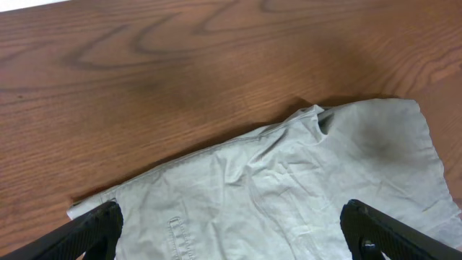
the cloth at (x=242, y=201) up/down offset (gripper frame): Down by 15.3 centimeters.
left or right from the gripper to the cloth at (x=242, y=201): Right.
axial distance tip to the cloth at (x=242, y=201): 17.1 centimeters.
